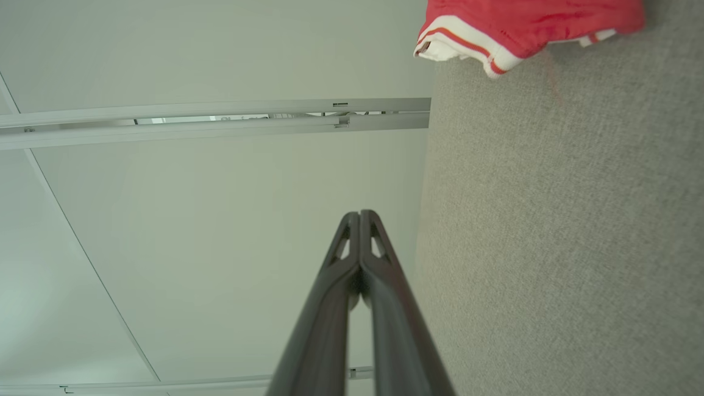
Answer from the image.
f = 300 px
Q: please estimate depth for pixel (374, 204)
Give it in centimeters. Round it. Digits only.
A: 84
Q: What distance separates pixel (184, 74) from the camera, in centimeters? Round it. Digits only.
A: 67
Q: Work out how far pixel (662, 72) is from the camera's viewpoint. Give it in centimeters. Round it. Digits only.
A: 12
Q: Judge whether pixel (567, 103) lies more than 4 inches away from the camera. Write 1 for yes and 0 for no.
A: 1
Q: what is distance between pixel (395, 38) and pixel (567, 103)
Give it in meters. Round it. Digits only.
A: 0.57
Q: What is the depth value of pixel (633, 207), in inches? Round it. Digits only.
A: 5
